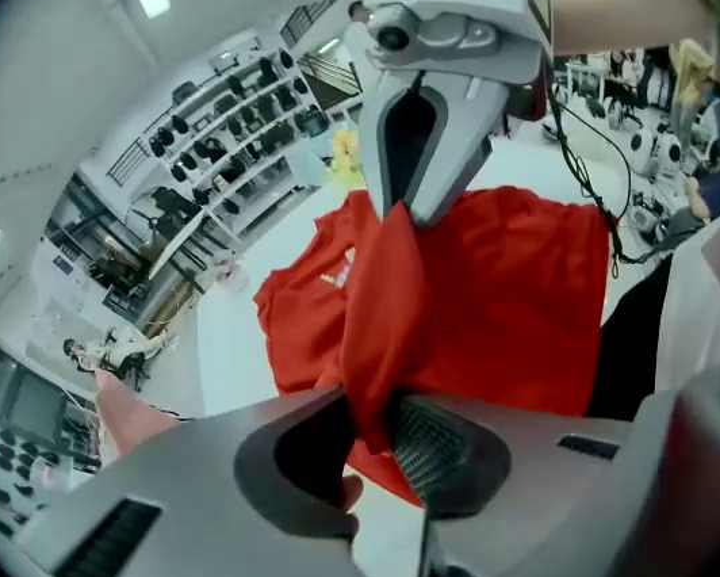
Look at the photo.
Q1. What's the distance to the spot at pixel x=276, y=168 from the camera position?
A: 2345 millimetres
B: 3405 millimetres
A1. B

Q2. What's the distance to the spot at pixel x=286, y=373 from the camera position?
A: 211 millimetres
B: 424 millimetres
A2. A

Q3. What's the distance to the spot at pixel x=533, y=316 from the camera position?
A: 166 millimetres
B: 81 millimetres
A3. A

Q4. What's the distance to the spot at pixel x=252, y=169 from the camera position?
A: 2356 millimetres
B: 1201 millimetres
C: 3301 millimetres
D: 1682 millimetres
A4. A

Q5. What's the distance to the spot at pixel x=478, y=359 from the camera position?
A: 329 millimetres
B: 167 millimetres
A5. B

Q6. What's the distance to the spot at pixel x=287, y=373 from the camera position?
A: 210 millimetres
B: 149 millimetres
C: 298 millimetres
D: 421 millimetres
A6. A

Q7. Camera distance of the spot at pixel x=490, y=167?
A: 452 millimetres
B: 215 millimetres
C: 657 millimetres
D: 312 millimetres
A7. D

